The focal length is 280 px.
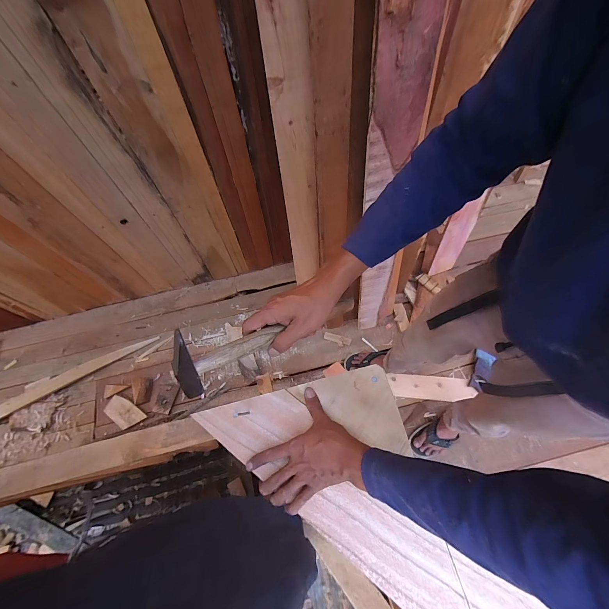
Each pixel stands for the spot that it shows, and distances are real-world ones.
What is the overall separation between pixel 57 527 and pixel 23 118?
6.091 ft

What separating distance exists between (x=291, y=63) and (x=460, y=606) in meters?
0.907

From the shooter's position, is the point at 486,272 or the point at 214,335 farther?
the point at 214,335

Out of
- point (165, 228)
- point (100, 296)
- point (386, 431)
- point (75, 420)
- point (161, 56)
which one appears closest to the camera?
point (386, 431)

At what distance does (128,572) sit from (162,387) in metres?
0.899

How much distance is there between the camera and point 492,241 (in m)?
1.429

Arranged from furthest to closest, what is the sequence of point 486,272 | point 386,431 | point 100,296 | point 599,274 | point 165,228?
point 100,296 → point 165,228 → point 486,272 → point 386,431 → point 599,274

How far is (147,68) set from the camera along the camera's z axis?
0.646 m

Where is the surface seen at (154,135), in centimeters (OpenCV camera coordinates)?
(-41.0, -46.3, 77.6)

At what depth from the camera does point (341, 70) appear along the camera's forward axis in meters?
0.527

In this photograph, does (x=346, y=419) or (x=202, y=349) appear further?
(x=202, y=349)

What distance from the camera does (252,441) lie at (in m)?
0.427

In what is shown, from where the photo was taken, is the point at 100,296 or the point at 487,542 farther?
the point at 100,296

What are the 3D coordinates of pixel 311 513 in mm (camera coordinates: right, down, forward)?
(10, 289, 391)

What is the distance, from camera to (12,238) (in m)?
0.959

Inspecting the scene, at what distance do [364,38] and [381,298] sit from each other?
0.808 m

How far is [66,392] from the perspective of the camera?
4.076ft

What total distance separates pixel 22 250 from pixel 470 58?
4.794 ft

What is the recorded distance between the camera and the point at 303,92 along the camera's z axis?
602mm

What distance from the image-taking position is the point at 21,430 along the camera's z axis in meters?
1.181

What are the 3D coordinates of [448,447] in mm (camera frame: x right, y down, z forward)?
(533, 527, 1047)

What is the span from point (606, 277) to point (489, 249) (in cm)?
145.4

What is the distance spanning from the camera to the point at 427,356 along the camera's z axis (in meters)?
0.806
